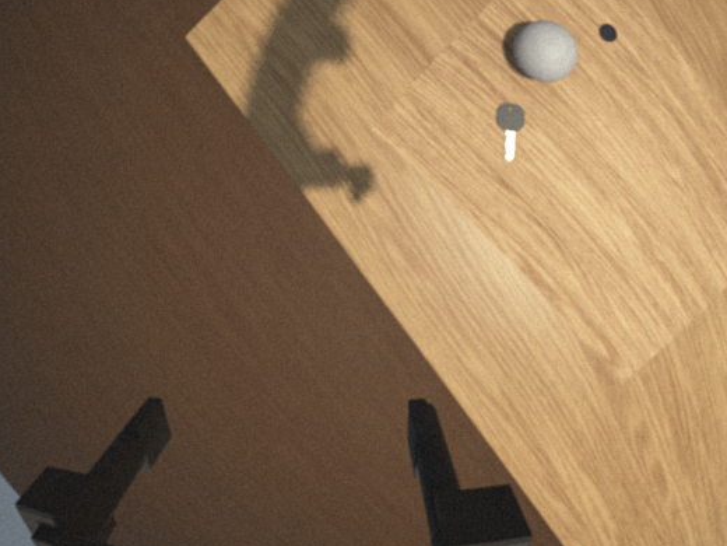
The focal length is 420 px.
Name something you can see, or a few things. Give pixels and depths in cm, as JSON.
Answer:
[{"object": "ball", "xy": [545, 51], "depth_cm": 28.5}, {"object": "key", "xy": [510, 123], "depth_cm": 35.6}, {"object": "coin", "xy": [608, 32], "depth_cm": 30.8}]

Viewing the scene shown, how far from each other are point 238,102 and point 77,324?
1.704 m

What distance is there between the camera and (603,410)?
1.395 feet

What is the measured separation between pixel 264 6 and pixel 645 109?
1.290 feet

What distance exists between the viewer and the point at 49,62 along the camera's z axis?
123.3 centimetres

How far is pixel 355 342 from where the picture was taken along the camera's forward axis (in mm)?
1319

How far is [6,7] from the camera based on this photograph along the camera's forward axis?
1189 millimetres

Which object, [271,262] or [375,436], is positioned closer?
[271,262]

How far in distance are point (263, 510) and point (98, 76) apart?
1.949 metres

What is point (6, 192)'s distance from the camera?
1.473 m

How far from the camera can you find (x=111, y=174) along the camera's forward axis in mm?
1320

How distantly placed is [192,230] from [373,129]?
1.096 metres

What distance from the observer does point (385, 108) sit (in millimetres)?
380

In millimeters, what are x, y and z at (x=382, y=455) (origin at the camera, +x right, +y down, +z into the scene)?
(69, 670, 1443)

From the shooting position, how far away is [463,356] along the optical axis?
440 mm

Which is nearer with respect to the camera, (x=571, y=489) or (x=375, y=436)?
(x=571, y=489)

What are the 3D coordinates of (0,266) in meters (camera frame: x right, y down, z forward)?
(-1.900, -0.062, 1.626)
